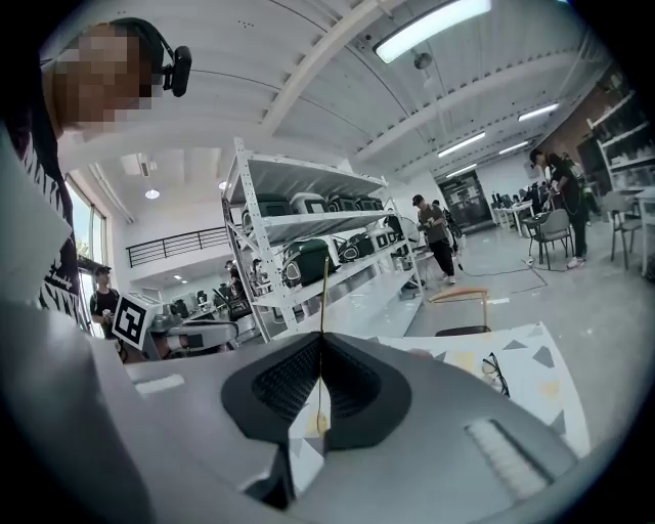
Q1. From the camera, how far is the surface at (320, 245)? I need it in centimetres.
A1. 102.4 cm

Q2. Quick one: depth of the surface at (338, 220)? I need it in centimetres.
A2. 131.6 cm

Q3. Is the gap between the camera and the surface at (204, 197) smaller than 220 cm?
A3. no

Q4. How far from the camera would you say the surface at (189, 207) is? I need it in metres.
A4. 5.008 m

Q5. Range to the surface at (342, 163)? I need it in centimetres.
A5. 247.8 cm

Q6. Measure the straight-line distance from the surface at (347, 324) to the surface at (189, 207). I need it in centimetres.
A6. 744.6 cm

